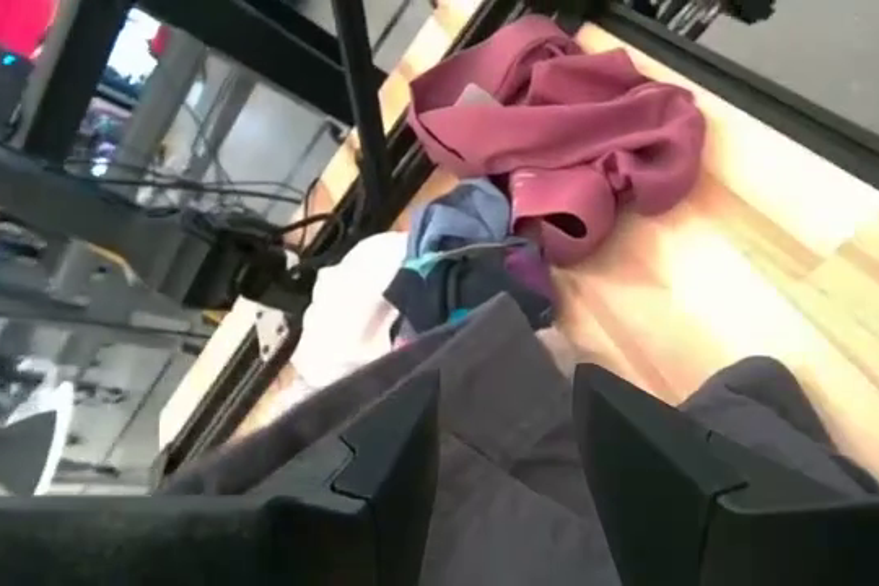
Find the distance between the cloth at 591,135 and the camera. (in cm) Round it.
about 33 centimetres
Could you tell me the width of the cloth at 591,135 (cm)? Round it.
about 11 centimetres
